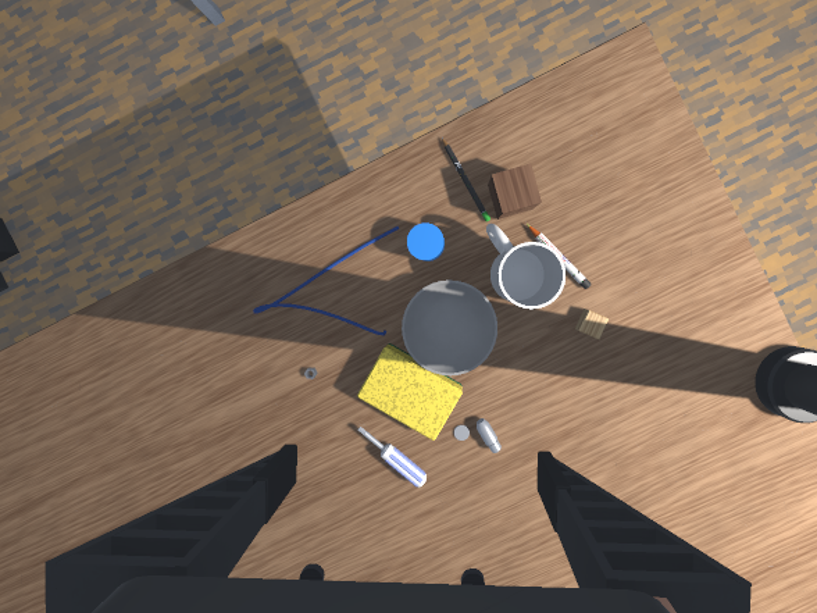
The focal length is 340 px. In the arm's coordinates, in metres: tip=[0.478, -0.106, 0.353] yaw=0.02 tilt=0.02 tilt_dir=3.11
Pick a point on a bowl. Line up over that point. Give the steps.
Bowl: at (449, 327)
Going straight down, the gripper lands at: (441, 332)
Gap right in the picture: about 0.010 m
Gap up in the picture: about 0.007 m
Picture right, in the arm's axes = (cos(yaw), sin(yaw)) = (cos(0.02), sin(0.02)) = (1.000, 0.020)
Picture up, in the arm's axes = (-sin(yaw), cos(yaw)) = (-0.020, 1.000)
Move = gap right * picture right + gap up * picture up = 0.010 * (1.000, 0.020) + 0.007 * (-0.020, 1.000) = (0.010, 0.007) m
Target = tip + move = (0.478, -0.106) + (0.010, 0.007) = (0.488, -0.099) m
Distance to move = sqrt(0.010^2 + 0.007^2) = 0.012 m
Lined up to begin with (within 0.02 m)? 0.012 < 0.02, so yes
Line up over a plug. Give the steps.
Plug: at (488, 435)
Going straight down, the gripper lands at: (441, 332)
Gap right in the picture: about 0.063 m
Gap up in the picture: about -0.124 m
Picture right, in the arm's axes = (cos(yaw), sin(yaw)) = (cos(0.02), sin(0.02)) = (1.000, 0.020)
Picture up, in the arm's axes = (-sin(yaw), cos(yaw)) = (-0.020, 1.000)
Move = gap right * picture right + gap up * picture up = 0.063 * (1.000, 0.020) + (-0.124) * (-0.020, 1.000) = (0.065, -0.123) m
Target = tip + move = (0.478, -0.106) + (0.065, -0.123) = (0.543, -0.229) m
Distance to move = sqrt(0.065^2 + (-0.123)^2) = 0.139 m
Lined up to begin with (within 0.02 m)? 0.139 >= 0.02, so no
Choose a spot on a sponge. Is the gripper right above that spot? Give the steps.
Sponge: at (410, 392)
Going straight down, the gripper lands at: (441, 332)
Gap right in the picture: about -0.034 m
Gap up in the picture: about -0.070 m
Picture right, in the arm's axes = (cos(yaw), sin(yaw)) = (cos(0.02), sin(0.02)) = (1.000, 0.020)
Picture up, in the arm's axes = (-sin(yaw), cos(yaw)) = (-0.020, 1.000)
Move = gap right * picture right + gap up * picture up = -0.034 * (1.000, 0.020) + (-0.070) * (-0.020, 1.000) = (-0.033, -0.071) m
Target = tip + move = (0.478, -0.106) + (-0.033, -0.071) = (0.445, -0.177) m
Distance to move = sqrt((-0.033)^2 + (-0.071)^2) = 0.078 m
Lined up (within 0.02 m)? 0.078 >= 0.02, so no
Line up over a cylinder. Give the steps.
Cylinder: at (425, 242)
Going straight down, the gripper lands at: (441, 332)
Gap right in the picture: about -0.020 m
Gap up in the picture: about 0.109 m
Picture right, in the arm's axes = (cos(yaw), sin(yaw)) = (cos(0.02), sin(0.02)) = (1.000, 0.020)
Picture up, in the arm's axes = (-sin(yaw), cos(yaw)) = (-0.020, 1.000)
Move = gap right * picture right + gap up * picture up = -0.020 * (1.000, 0.020) + 0.109 * (-0.020, 1.000) = (-0.022, 0.109) m
Target = tip + move = (0.478, -0.106) + (-0.022, 0.109) = (0.456, 0.003) m
Distance to move = sqrt((-0.022)^2 + 0.109^2) = 0.111 m
Lined up to begin with (within 0.02 m)? 0.111 >= 0.02, so no
